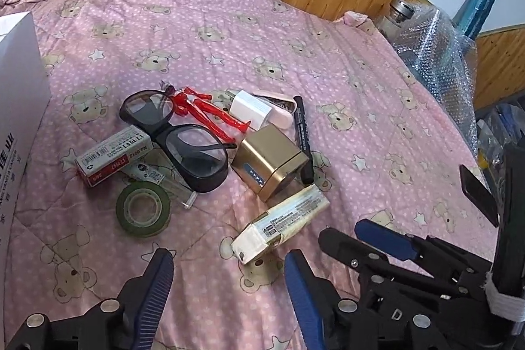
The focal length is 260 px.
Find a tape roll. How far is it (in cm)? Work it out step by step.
Location: (155, 223)
Edge pixels: (143, 181), (143, 237)
Apparent size = 237 - 181 = 56 px
Physical size ≈ 4.9 cm
Depth = focal length · physical size / apparent size = 260 · 4.9 / 56 = 22.8 cm
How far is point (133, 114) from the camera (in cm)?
25.9
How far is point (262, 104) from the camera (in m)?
0.296
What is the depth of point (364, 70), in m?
0.478
